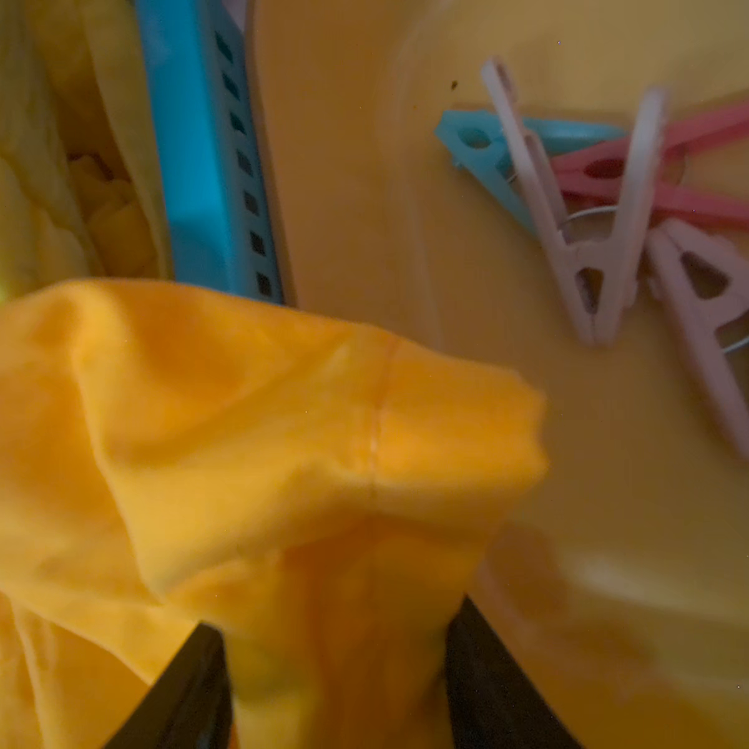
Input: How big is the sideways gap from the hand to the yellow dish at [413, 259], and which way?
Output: 2.4 centimeters to the right, more or less.
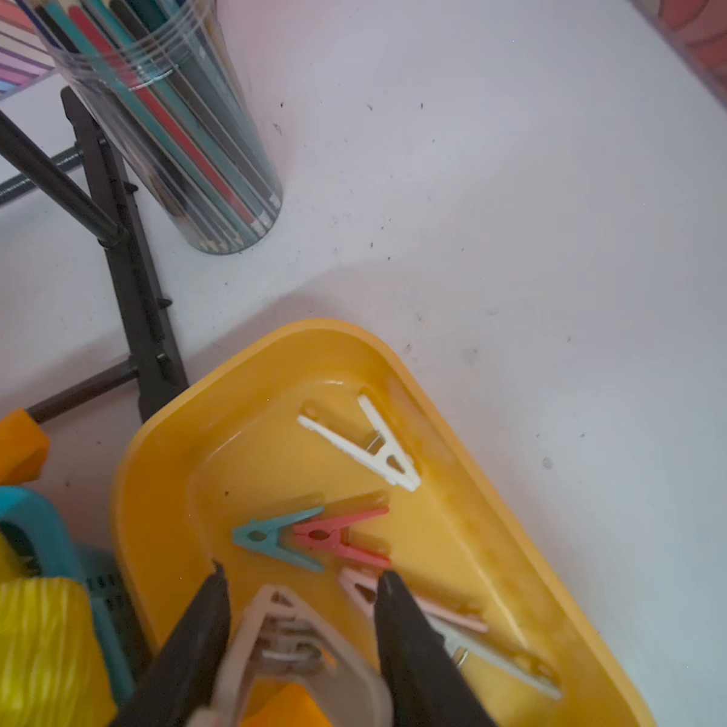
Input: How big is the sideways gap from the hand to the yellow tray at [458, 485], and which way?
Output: 7.8 centimeters to the right, more or less.
